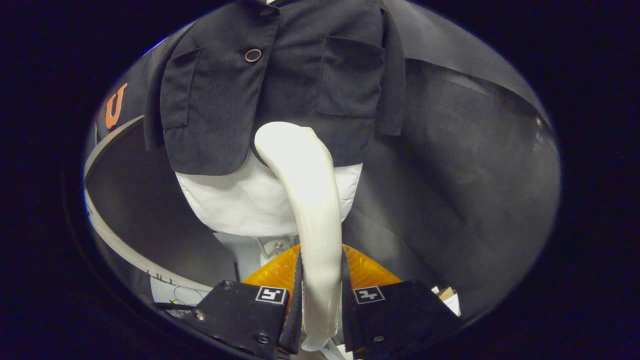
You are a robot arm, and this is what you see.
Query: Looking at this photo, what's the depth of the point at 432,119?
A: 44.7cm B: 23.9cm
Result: B
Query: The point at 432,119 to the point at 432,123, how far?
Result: 1.0cm.
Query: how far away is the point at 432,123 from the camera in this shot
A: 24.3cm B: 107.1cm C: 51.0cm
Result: A
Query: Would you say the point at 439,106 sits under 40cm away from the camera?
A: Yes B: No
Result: A
